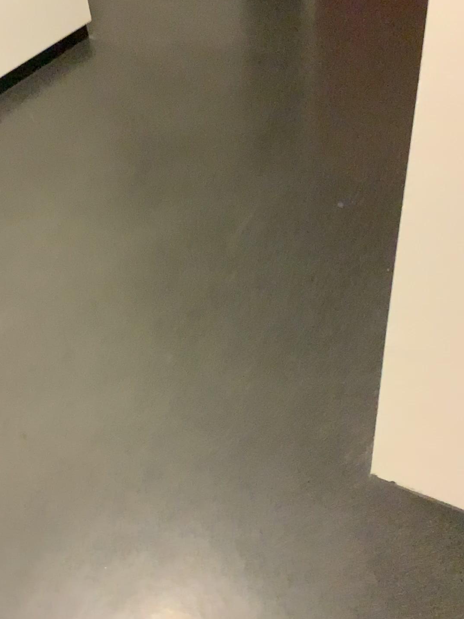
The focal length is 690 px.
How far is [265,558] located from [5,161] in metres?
1.83

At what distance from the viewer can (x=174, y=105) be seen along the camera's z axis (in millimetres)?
2802

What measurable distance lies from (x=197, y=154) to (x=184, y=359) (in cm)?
101

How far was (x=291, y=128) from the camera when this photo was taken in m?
2.61

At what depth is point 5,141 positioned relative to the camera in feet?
8.79

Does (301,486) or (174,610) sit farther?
(301,486)

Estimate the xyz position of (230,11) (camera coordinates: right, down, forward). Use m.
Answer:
(-0.01, -1.55, 3.53)

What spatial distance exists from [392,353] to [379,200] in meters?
1.10

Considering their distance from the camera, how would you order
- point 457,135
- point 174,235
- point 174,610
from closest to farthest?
point 457,135 < point 174,610 < point 174,235

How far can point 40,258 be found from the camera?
213cm

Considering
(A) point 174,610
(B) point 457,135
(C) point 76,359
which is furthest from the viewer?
(C) point 76,359

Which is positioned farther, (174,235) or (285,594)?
(174,235)

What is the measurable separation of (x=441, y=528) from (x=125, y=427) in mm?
714

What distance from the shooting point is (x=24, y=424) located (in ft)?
5.46

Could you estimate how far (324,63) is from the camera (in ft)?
9.88

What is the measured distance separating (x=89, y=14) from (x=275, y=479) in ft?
9.66

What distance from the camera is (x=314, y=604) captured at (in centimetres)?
133

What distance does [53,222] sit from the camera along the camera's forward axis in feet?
7.43

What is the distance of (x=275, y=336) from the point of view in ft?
6.00

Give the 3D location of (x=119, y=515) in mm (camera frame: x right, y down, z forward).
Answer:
(-238, 432, 1477)

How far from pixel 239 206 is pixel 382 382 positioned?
1.09 m

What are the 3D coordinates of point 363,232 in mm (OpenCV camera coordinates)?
(400, -235, 2128)
